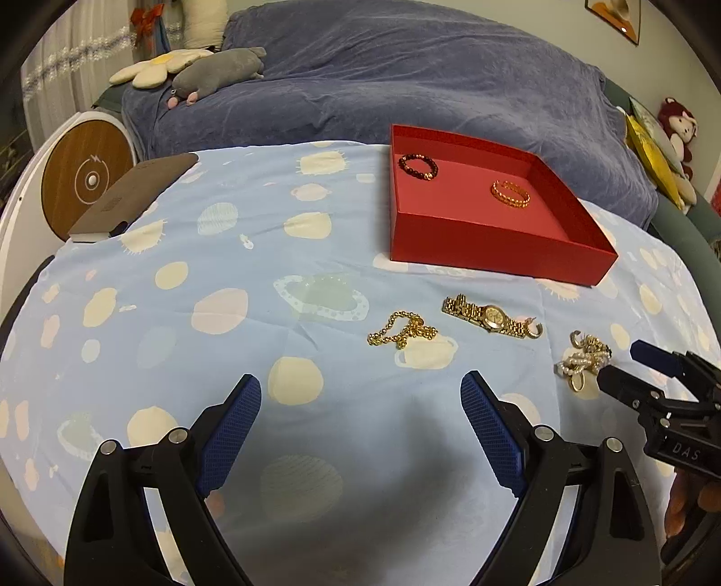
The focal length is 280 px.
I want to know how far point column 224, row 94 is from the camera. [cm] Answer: ~69.6 centimetres
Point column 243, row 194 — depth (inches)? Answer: ~11.2 inches
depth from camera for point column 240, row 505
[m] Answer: ~0.112 metres
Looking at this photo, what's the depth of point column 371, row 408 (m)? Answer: ~0.155 metres
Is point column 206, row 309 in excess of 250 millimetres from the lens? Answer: no
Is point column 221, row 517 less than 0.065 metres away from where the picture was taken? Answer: no
